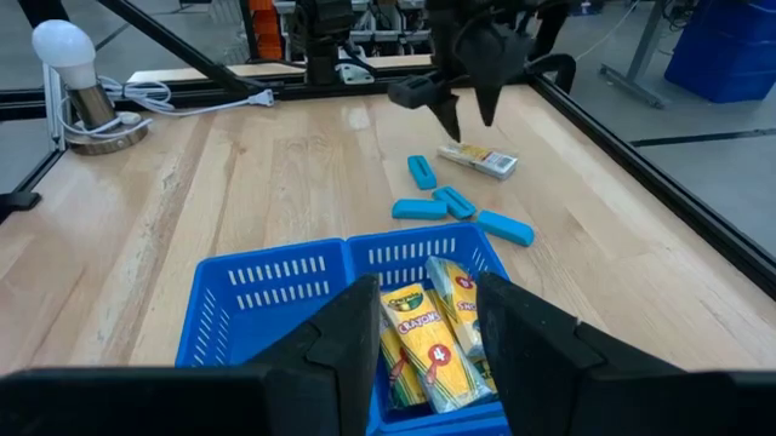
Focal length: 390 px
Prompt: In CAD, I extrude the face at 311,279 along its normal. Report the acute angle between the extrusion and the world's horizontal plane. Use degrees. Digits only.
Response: 7

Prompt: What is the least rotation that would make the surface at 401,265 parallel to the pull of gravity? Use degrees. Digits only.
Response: 10

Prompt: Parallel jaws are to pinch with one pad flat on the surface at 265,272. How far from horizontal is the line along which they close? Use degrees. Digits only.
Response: 9

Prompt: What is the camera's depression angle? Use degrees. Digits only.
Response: 39

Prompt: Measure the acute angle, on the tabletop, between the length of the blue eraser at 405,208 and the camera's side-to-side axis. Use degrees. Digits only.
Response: 6

